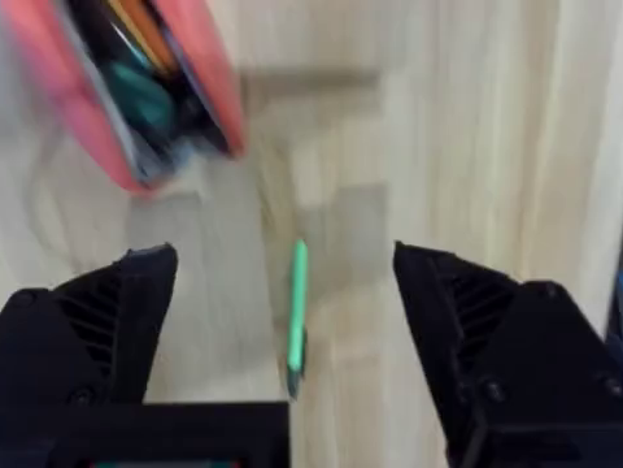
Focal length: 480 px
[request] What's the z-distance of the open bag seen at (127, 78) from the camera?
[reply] About 263 mm.
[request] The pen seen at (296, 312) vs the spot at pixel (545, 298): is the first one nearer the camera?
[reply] Nope.
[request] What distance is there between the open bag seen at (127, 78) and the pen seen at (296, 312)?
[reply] About 209 mm.
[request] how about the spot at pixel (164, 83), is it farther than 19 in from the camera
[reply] Nope.
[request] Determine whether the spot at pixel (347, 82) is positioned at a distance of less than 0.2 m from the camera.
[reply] Nope.
